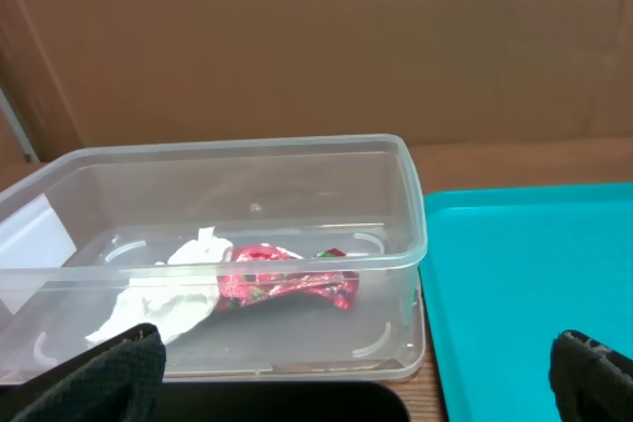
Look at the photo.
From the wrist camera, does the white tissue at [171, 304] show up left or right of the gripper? left
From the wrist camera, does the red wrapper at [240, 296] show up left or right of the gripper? left
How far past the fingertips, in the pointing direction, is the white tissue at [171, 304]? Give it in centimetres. approximately 16.3 centimetres
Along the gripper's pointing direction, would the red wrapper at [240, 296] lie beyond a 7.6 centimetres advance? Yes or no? yes
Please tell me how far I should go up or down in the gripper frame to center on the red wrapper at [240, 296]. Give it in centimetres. down by 13.2 centimetres
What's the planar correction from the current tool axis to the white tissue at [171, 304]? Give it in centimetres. left by 13.8 centimetres, down by 12.5 centimetres
